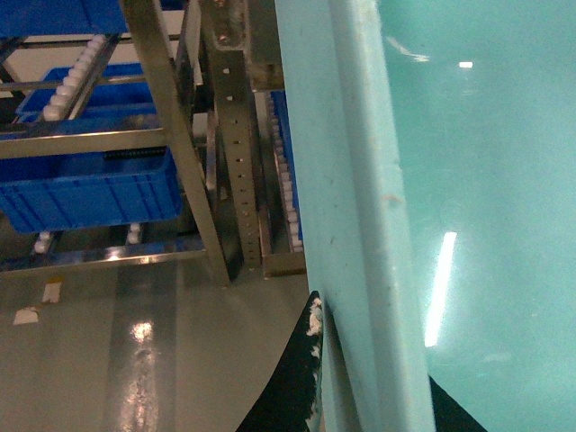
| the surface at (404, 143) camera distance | 16 cm. |
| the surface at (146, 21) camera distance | 45 cm. |
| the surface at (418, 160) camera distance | 16 cm. |
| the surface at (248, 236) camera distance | 102 cm. |
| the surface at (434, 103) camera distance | 16 cm. |
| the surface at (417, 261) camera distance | 15 cm. |
